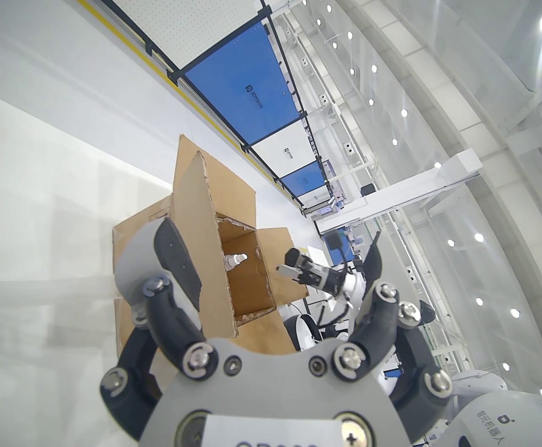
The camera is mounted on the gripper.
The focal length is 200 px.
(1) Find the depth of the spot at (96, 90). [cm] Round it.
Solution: 113 cm.
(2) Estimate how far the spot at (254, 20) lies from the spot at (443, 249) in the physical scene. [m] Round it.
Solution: 9.55 m.
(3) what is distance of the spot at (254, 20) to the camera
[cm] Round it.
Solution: 176 cm.
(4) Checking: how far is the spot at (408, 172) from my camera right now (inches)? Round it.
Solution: 306 in.
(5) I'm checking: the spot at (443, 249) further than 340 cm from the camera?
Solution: Yep.
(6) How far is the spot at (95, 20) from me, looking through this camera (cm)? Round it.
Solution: 129 cm.
